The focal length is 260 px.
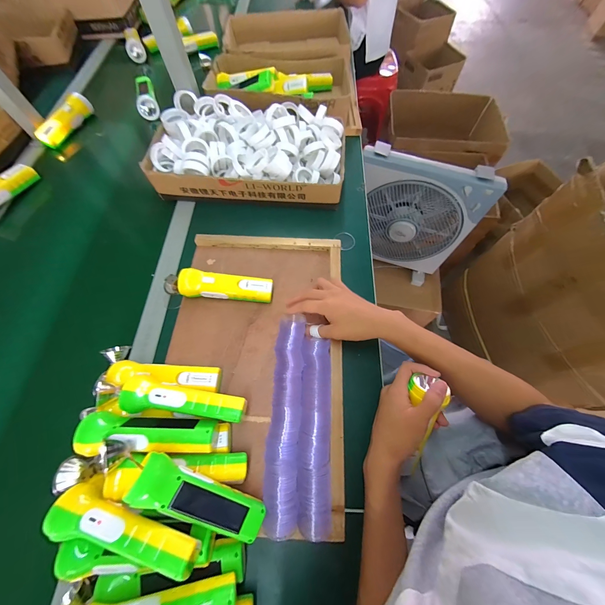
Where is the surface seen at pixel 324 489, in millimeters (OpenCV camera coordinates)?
(30, 255, 353)

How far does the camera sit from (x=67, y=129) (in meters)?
0.681

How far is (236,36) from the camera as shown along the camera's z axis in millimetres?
835

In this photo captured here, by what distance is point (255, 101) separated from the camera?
0.602 m

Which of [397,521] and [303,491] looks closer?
[397,521]

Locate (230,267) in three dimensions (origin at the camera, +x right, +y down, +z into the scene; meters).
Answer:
(-0.146, -0.071, 0.523)

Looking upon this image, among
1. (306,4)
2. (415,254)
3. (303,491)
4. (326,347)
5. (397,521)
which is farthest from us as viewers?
(306,4)

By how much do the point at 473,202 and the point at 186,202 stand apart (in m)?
0.724

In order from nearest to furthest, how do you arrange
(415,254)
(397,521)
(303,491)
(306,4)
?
(397,521) → (303,491) → (415,254) → (306,4)

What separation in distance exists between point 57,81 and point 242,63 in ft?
2.115

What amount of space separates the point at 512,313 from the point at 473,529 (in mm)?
745

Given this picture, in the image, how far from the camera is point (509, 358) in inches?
32.75

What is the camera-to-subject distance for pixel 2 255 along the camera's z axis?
58.7 centimetres

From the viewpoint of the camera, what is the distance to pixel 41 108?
80.1cm

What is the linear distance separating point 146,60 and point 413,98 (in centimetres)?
137.7

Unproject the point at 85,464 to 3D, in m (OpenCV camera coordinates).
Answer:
(-0.282, 0.209, 0.335)

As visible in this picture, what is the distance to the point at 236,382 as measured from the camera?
0.428 m

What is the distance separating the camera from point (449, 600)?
8.04 inches

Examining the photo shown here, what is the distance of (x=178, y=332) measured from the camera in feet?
1.500

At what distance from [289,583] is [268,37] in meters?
1.327

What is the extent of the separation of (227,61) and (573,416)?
103.3cm

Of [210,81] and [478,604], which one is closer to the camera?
[478,604]
